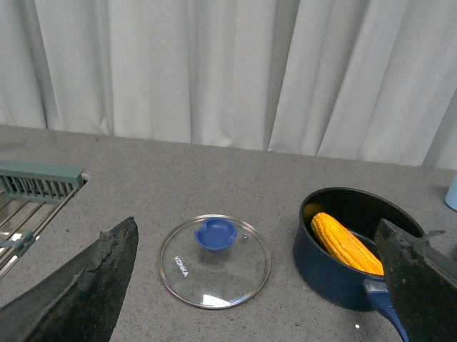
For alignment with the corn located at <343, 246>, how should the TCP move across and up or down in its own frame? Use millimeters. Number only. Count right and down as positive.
[147, 208]
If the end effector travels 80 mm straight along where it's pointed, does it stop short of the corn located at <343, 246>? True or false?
true
